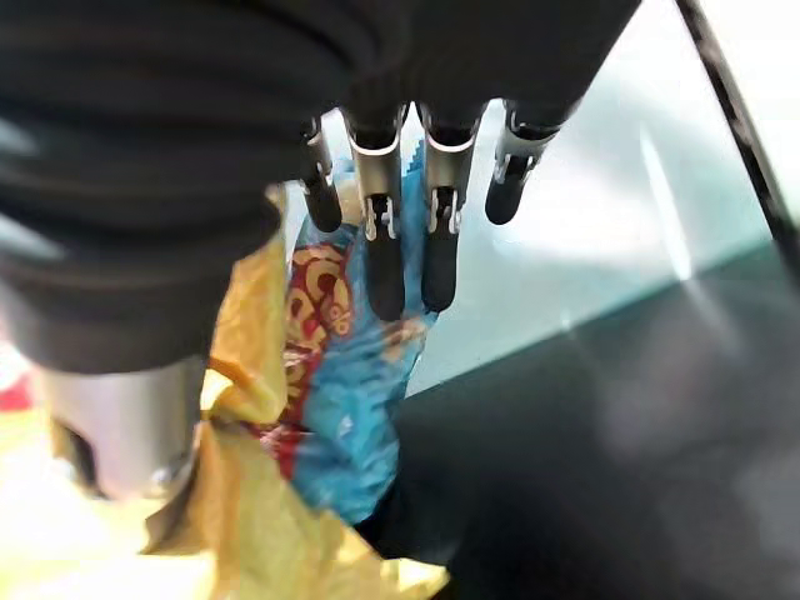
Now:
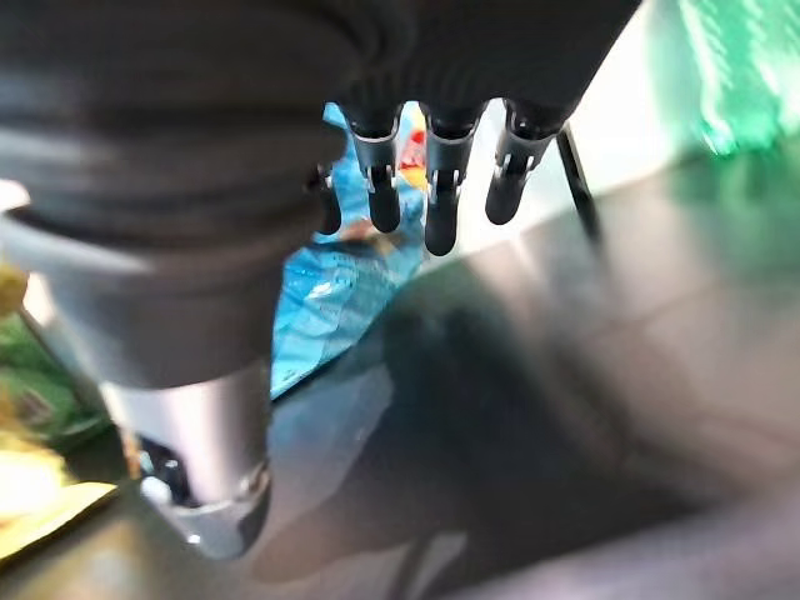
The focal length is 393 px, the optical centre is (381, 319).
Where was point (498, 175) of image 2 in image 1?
on the gripper
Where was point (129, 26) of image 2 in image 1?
on the gripper
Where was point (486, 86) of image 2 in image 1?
on the gripper
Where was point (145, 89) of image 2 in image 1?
on the gripper
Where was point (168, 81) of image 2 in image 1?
on the gripper
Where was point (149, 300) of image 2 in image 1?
on the gripper
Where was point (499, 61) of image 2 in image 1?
on the gripper
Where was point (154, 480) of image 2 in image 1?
on the gripper
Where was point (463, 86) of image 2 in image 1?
on the gripper
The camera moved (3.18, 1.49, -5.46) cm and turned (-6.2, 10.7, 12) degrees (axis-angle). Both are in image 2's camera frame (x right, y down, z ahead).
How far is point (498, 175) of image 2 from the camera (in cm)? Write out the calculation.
In image 1: it moves with the camera, so can't triangulate
Depth by eye ~ 14.8 cm
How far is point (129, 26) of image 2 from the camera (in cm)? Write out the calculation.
In image 1: it moves with the camera, so can't triangulate
Depth by eye ~ 3.4 cm
